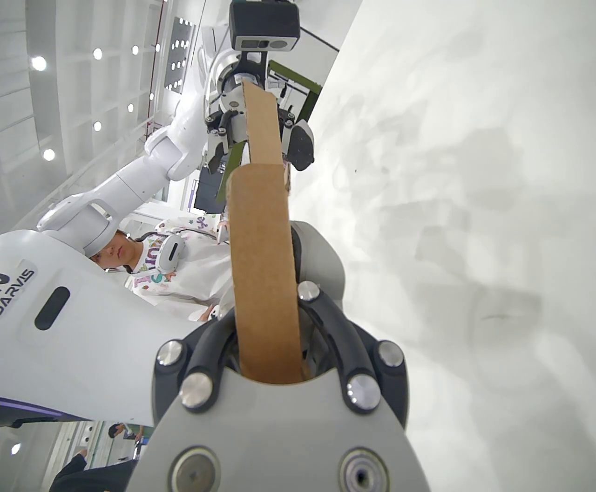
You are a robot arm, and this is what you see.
**Question:** Tell me which of pixel x=320, y=13 and pixel x=330, y=231 sits nearer to the lens. Tell me briefly.
**Answer:** Closer: pixel x=330, y=231

**Question:** Tell me which of pixel x=328, y=51 and pixel x=338, y=141 sits nearer to the lens. Tell me briefly.
**Answer:** Closer: pixel x=338, y=141

**Question:** Tell me which of pixel x=209, y=304 and pixel x=98, y=434 sits nearer to the lens. Tell me briefly.
**Answer:** Closer: pixel x=209, y=304

**Question:** Give me the depth of pixel x=419, y=443. Tell me briefly.
**Answer:** Approximately 17.8 cm.

